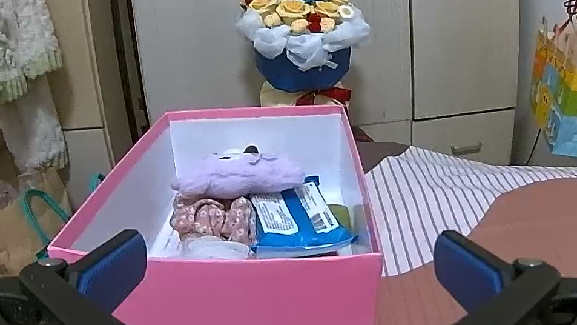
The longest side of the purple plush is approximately one hundred nine millimetres.
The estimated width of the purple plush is forty-two millimetres.
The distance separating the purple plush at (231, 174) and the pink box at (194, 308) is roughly one hundred fifty-one millimetres.
